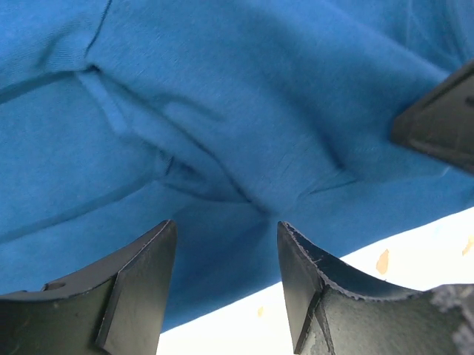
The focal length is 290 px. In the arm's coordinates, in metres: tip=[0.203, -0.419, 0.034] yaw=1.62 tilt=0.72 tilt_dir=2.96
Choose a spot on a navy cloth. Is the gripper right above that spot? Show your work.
Navy cloth: at (227, 118)
Where the gripper would land: (221, 219)
Error right in the image: about 0.002 m
Error up in the image: about 0.055 m
Image right, in the arm's axes = (cos(yaw), sin(yaw)) = (cos(1.62), sin(1.62)) = (-0.049, 0.999)
Image up, in the arm's axes = (-sin(yaw), cos(yaw)) = (-0.999, -0.049)
Move = error right * image right + error up * image up = 0.002 * (-0.049, 0.999) + 0.055 * (-0.999, -0.049) = (-0.055, -0.001) m
Target = tip + move = (0.203, -0.419) + (-0.055, -0.001) = (0.148, -0.420) m
Length of the move = sqrt((-0.055)^2 + (-0.001)^2) = 0.055 m
Lined up (within 0.02 m)? 0.055 >= 0.02, so no
